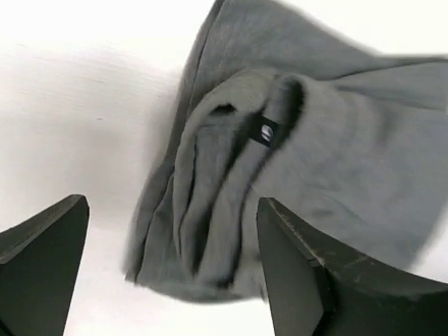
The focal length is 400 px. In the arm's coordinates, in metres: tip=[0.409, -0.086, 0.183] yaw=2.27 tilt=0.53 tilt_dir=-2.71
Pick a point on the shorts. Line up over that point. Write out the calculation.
Shorts: at (172, 289)
Where the gripper would land: (144, 99)
Offset right in the picture ≈ 0.018 m
Offset up in the picture ≈ -0.173 m
Picture right, in the arm's axes = (cos(yaw), sin(yaw)) = (cos(2.27), sin(2.27)) = (-0.644, 0.765)
Picture up, in the arm's axes = (-sin(yaw), cos(yaw)) = (-0.765, -0.644)
Move = offset right × picture right + offset up × picture up = 0.018 × (-0.644, 0.765) + (-0.173) × (-0.765, -0.644) = (0.121, 0.125) m
Target = tip + move = (0.409, -0.086) + (0.121, 0.125) = (0.530, 0.039) m
Distance to move = √(0.121² + 0.125²) = 0.174 m
Lined up before moving (within 0.02 m)? 0.174 ≥ 0.02, so no
